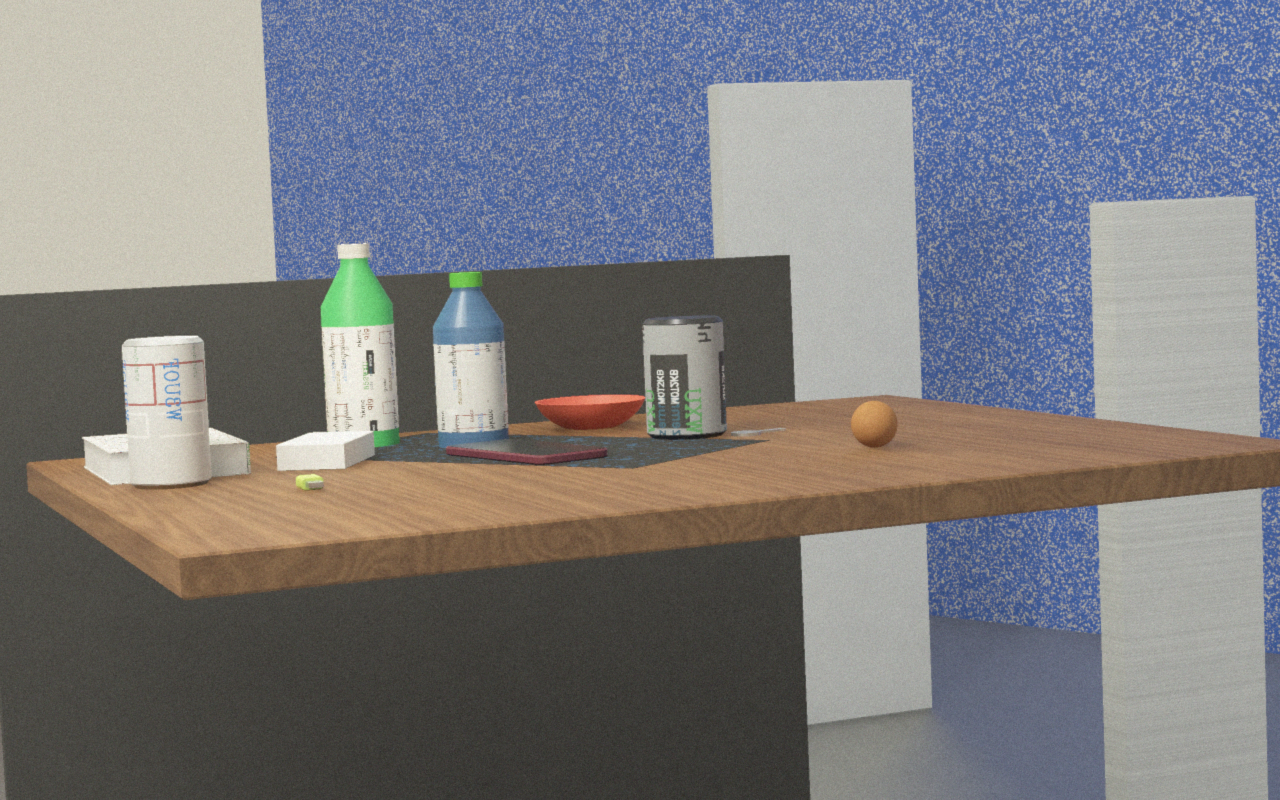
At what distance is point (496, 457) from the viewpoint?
196.3cm

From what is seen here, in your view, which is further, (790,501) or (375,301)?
(375,301)

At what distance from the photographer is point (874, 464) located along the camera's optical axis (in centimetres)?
181.4

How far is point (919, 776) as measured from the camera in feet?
13.361

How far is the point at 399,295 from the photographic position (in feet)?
8.283

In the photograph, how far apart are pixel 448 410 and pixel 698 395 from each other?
9.05 inches

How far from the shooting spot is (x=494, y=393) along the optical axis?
2.089 meters

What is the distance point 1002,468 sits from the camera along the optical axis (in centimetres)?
174.9

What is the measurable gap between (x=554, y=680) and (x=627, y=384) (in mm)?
352

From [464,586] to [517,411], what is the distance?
0.207m

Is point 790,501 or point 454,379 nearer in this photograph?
point 790,501

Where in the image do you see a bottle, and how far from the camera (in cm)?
(359, 351), 212.6 cm

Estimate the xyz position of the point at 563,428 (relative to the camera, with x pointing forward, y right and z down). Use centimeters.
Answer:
(224.7, -7.6, 2.8)

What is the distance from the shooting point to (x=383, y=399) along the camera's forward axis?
2.139 meters

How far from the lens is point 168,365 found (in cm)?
184.6

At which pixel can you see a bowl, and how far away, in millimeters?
(590, 410), 2194 millimeters

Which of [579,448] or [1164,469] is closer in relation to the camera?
[1164,469]

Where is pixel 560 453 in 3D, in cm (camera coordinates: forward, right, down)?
(192.4, -6.7, 4.5)

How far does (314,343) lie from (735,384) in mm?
511
